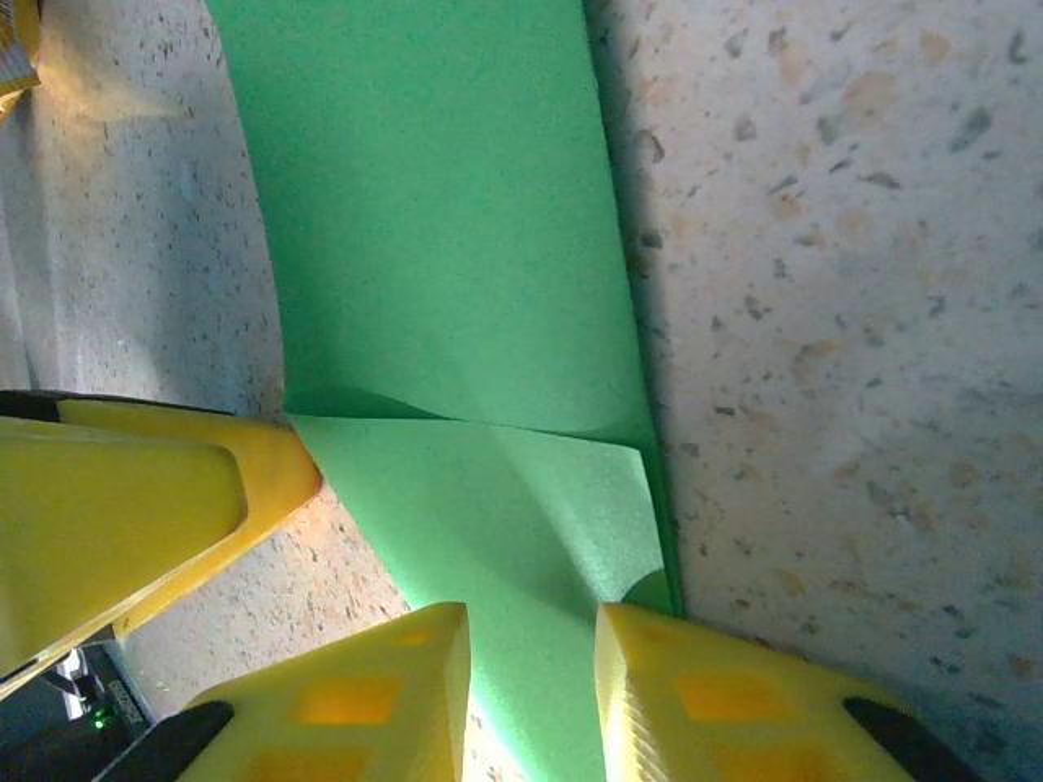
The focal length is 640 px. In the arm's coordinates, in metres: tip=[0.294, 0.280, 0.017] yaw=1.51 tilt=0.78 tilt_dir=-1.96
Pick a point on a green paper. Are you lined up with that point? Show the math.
Green paper: at (538, 520)
Going straight down, the gripper lands at: (564, 614)
Offset right in the picture ≈ -0.005 m
Offset up in the picture ≈ 0.015 m
Picture right, in the arm's axes = (cos(yaw), sin(yaw)) = (cos(1.51), sin(1.51)) = (0.061, 0.998)
Picture up, in the arm's axes = (-sin(yaw), cos(yaw)) = (-0.998, 0.061)
Move = offset right × picture right + offset up × picture up = -0.005 × (0.061, 0.998) + 0.015 × (-0.998, 0.061) = (-0.015, -0.004) m
New position = tip + move = (0.294, 0.280) + (-0.015, -0.004) = (0.279, 0.276) m
Distance to move = √((-0.015)² + (-0.004)²) = 0.016 m
Lined up (within 0.02 m)? 0.016 < 0.02, so yes
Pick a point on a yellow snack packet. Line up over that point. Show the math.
Yellow snack packet: at (26, 41)
Going straight down, the gripper lands at: (564, 614)
Offset right in the picture ≈ -0.238 m
Offset up in the picture ≈ 0.130 m
Picture right, in the arm's axes = (cos(yaw), sin(yaw)) = (cos(1.51), sin(1.51)) = (0.061, 0.998)
Picture up, in the arm's axes = (-sin(yaw), cos(yaw)) = (-0.998, 0.061)
Move = offset right × picture right + offset up × picture up = -0.238 × (0.061, 0.998) + 0.130 × (-0.998, 0.061) = (-0.144, -0.230) m
New position = tip + move = (0.294, 0.280) + (-0.144, -0.230) = (0.150, 0.050) m
Distance to move = √((-0.144)² + (-0.230)²) = 0.271 m
Lined up to begin with (within 0.02 m)? 0.271 ≥ 0.02, so no
